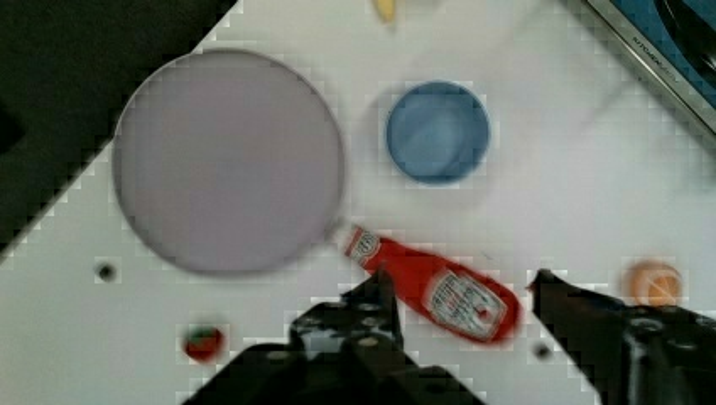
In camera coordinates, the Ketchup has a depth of 519 mm.
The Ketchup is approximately 59 mm in width.
